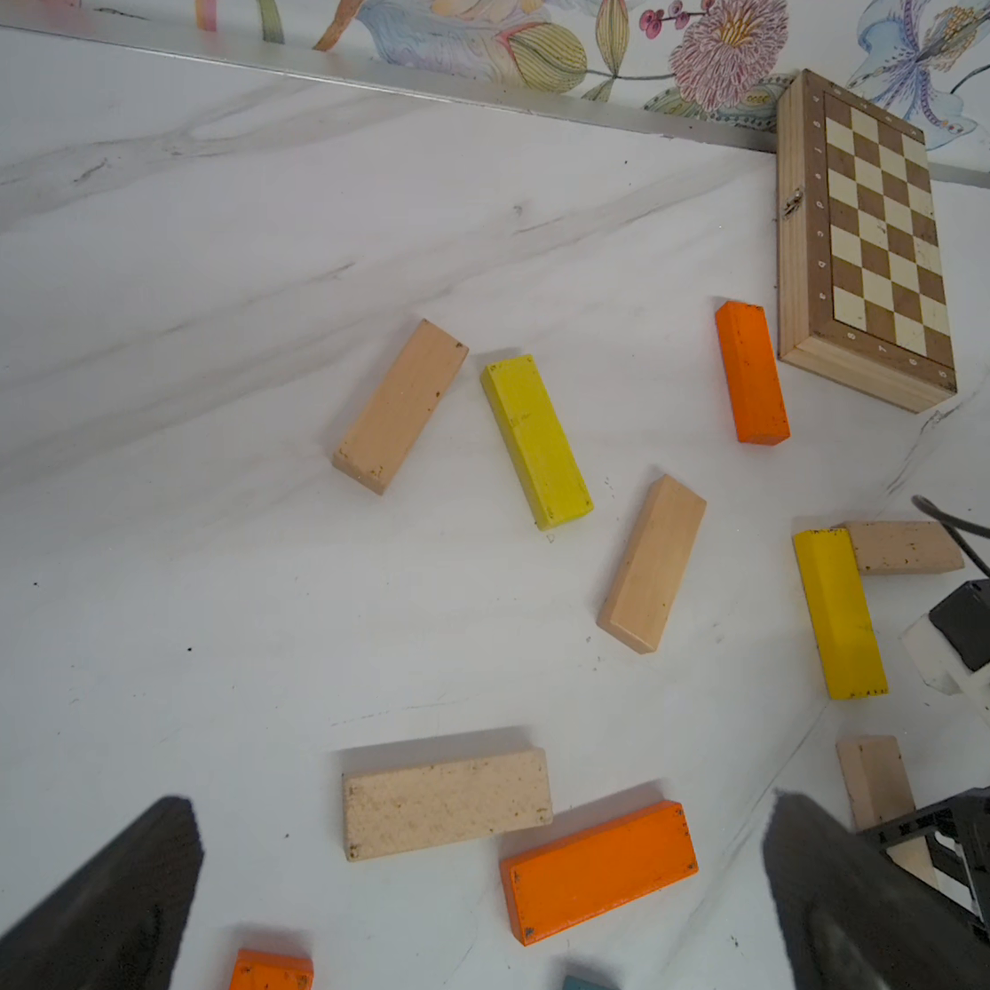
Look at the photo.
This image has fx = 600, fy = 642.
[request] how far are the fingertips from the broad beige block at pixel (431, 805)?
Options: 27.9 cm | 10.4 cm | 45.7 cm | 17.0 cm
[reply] 17.0 cm
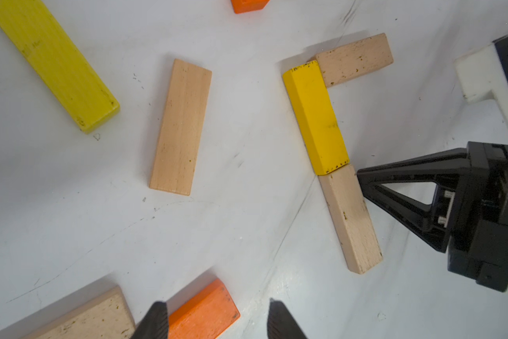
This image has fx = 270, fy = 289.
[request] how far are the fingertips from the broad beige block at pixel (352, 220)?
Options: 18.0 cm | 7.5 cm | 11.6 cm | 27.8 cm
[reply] 18.0 cm
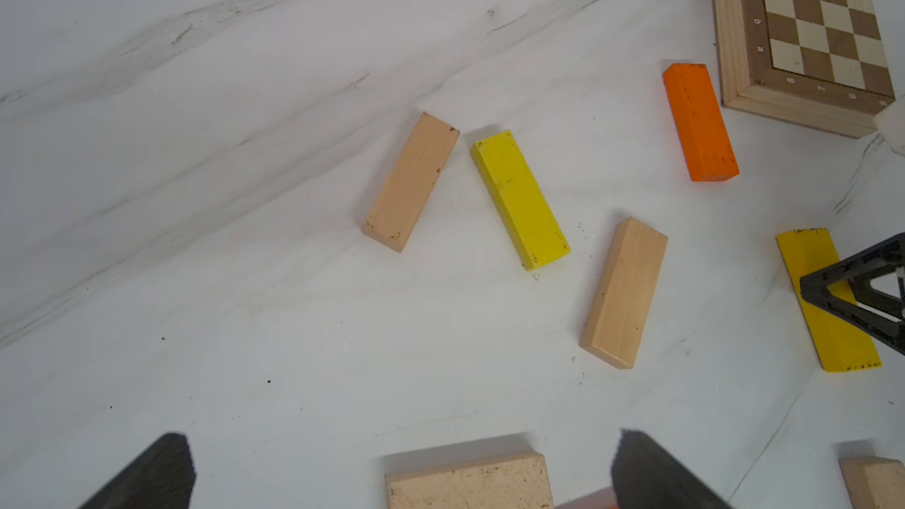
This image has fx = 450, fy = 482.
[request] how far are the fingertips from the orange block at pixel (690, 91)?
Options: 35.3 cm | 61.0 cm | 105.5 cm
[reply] 35.3 cm
